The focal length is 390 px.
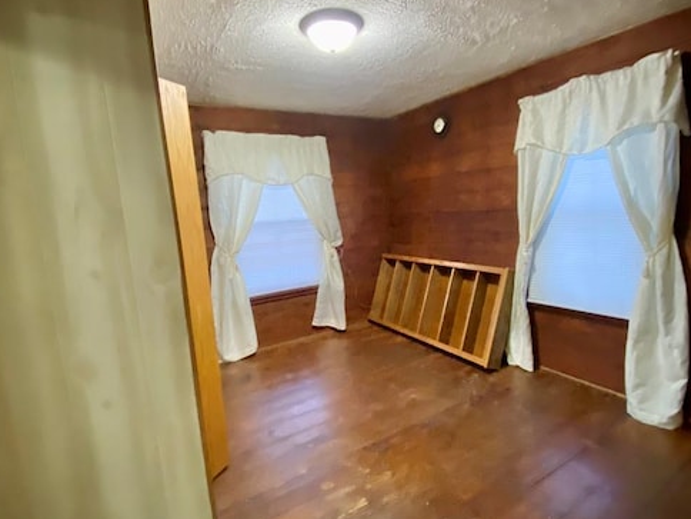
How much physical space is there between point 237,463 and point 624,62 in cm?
301

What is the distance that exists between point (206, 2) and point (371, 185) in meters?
2.59

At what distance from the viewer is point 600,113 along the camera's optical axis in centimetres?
221

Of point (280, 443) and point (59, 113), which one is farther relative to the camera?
point (280, 443)

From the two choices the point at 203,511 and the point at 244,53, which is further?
the point at 244,53

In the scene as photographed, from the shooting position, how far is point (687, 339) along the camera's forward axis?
2.00 metres

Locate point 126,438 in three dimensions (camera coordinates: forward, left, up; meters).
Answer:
(1.21, 0.68, -0.56)

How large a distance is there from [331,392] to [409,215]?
197 centimetres

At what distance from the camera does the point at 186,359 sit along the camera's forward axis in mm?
1278

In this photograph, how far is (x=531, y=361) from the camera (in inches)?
109

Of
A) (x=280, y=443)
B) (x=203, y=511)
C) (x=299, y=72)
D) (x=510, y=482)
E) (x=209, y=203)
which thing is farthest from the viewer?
(x=209, y=203)

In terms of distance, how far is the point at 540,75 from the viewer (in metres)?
2.58

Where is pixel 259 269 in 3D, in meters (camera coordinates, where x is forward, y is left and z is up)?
(3.57, 0.79, -0.09)

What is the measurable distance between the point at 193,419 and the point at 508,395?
198 centimetres

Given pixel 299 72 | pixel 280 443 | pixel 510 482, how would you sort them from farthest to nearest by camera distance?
pixel 299 72 → pixel 280 443 → pixel 510 482

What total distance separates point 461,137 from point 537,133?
735mm

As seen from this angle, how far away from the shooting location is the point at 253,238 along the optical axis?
3.51 metres

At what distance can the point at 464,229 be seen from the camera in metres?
3.30

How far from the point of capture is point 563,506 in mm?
1571

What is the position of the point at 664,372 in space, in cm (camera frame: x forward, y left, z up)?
(204, -169, -60)

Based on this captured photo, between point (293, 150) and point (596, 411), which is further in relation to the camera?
point (293, 150)

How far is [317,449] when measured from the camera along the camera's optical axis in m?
2.06

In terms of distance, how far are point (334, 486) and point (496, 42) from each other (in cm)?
249
